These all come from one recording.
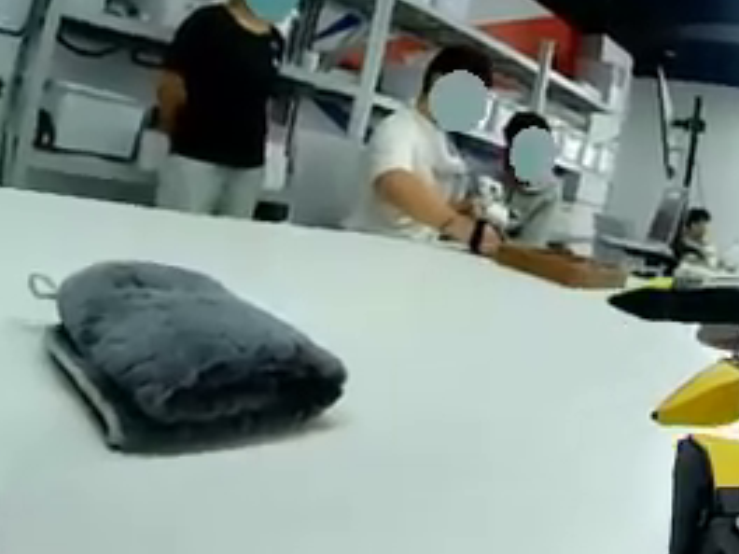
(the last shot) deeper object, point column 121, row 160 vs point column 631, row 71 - point column 631, row 71
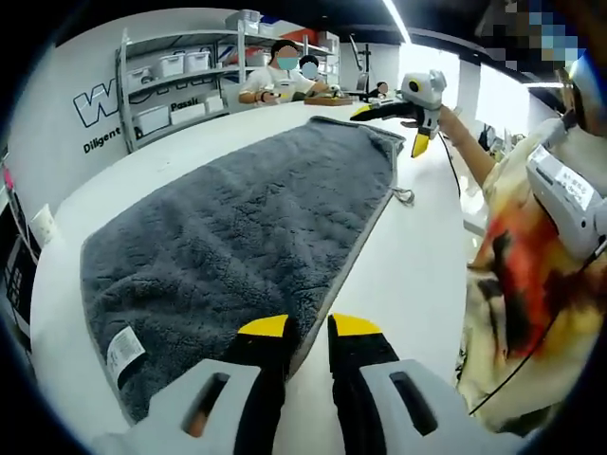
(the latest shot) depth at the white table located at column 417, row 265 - 16 centimeters
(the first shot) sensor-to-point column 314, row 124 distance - 334 centimeters
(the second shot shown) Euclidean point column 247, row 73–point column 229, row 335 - 334 centimeters
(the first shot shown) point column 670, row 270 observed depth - 215 centimeters
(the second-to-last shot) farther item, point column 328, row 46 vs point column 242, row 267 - point column 328, row 46
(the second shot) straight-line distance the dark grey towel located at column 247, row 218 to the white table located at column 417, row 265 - 17 centimeters
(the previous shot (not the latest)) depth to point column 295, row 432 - 39 centimeters
